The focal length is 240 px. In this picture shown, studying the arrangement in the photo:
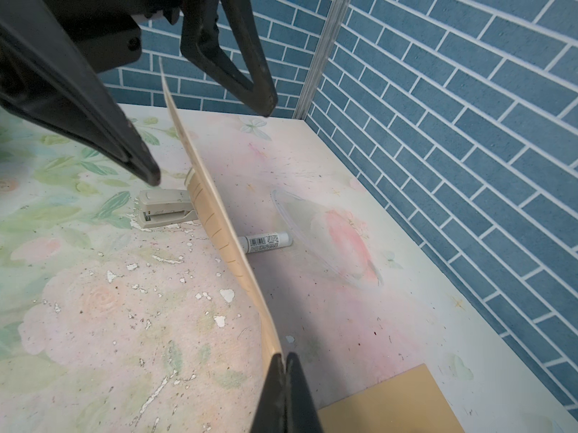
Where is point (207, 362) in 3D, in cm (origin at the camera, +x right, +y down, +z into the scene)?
(-9.2, 15.4, 26.6)

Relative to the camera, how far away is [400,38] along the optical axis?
0.589 metres

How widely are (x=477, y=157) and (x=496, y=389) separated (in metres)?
0.382

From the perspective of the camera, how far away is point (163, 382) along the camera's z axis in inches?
9.44

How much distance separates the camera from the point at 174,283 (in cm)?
31.1

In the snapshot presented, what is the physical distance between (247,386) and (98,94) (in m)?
0.283

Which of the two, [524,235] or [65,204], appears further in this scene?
[524,235]

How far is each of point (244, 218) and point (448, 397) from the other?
15.72 inches

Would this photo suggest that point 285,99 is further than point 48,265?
Yes

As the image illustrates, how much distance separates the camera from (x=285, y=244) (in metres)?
0.416

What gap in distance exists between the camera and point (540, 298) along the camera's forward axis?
0.439 metres

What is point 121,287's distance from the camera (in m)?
0.286

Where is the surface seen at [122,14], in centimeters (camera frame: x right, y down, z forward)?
(-8.7, -9.9, 12.9)

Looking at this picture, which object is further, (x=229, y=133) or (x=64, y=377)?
(x=229, y=133)

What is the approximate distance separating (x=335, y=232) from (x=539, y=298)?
368 millimetres

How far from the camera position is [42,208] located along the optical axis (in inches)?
12.47

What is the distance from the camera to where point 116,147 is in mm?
99

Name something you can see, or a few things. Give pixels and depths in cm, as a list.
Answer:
- small white tube (265,242): 38.6 cm
- stapler (166,214): 36.9 cm
